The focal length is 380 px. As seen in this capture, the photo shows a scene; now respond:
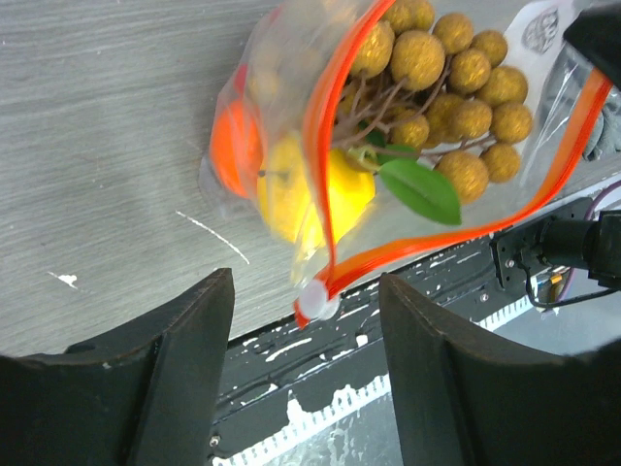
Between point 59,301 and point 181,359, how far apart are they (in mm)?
260

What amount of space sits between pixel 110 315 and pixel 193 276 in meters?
0.072

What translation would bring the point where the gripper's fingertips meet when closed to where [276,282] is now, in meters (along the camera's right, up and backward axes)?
(-0.030, -0.028, -0.213)

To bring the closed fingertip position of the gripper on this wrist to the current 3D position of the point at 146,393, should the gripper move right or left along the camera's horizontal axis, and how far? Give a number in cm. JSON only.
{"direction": "left", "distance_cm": 2.8}

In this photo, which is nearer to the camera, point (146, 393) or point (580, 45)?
point (146, 393)

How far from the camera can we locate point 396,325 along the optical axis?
0.117 metres

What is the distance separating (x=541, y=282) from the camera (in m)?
0.527

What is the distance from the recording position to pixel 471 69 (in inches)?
7.74

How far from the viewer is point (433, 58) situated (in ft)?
0.618

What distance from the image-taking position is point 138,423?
6.7 cm

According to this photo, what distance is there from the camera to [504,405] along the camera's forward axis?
0.055 m

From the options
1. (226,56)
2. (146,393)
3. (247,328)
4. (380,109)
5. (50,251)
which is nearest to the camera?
(146,393)

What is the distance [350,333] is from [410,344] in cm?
31.0

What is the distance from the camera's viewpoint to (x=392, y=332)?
0.121 meters

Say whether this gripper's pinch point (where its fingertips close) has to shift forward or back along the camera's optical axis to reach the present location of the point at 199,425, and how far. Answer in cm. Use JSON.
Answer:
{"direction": "back", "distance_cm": 4.7}

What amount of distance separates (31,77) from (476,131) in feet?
0.988

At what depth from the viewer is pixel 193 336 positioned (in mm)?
97

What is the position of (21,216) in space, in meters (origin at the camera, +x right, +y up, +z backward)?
(-0.211, 0.013, -0.275)

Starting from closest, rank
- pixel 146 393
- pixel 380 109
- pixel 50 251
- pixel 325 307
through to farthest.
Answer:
pixel 146 393 < pixel 325 307 < pixel 380 109 < pixel 50 251

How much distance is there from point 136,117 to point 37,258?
0.427 feet

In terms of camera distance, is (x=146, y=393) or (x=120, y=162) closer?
(x=146, y=393)

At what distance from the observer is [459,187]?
0.609 ft

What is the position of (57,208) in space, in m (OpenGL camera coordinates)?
(-0.190, 0.020, -0.284)

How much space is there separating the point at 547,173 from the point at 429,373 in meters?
0.152

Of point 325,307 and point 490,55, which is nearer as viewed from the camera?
point 325,307

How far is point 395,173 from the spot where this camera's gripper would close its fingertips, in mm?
68

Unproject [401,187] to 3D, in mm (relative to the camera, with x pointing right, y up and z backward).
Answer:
(43, 22, -179)
